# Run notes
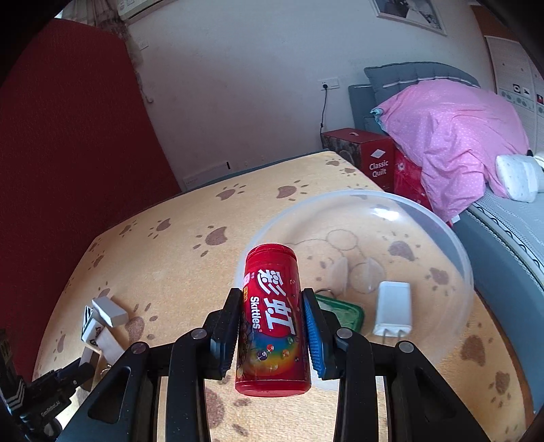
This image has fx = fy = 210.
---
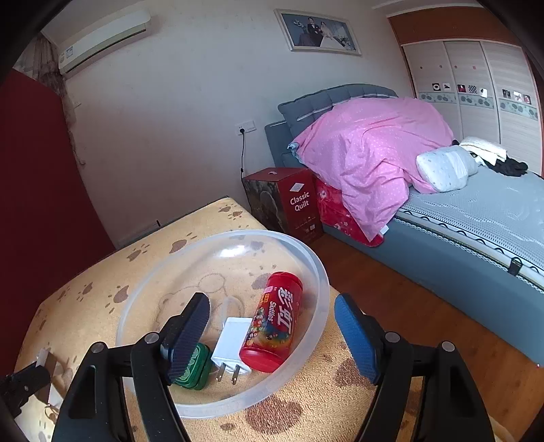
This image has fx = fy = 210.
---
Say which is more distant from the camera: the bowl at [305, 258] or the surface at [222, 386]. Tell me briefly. The bowl at [305, 258] is the more distant one.
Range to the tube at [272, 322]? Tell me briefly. Close to 14.2 centimeters.
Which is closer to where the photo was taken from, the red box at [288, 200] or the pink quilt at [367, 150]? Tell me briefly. The pink quilt, I think.
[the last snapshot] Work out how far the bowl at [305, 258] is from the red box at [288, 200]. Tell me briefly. I get 111.8 centimeters.
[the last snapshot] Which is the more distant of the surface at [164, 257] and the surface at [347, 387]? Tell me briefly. My answer is the surface at [164, 257].
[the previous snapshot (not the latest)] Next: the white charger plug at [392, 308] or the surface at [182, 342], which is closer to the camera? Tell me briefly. The nearer one is the surface at [182, 342].
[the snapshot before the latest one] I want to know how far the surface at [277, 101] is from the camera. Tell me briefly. That's 129.8 centimeters.
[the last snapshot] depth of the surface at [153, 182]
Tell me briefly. It's roughly 135.7 centimeters from the lens.
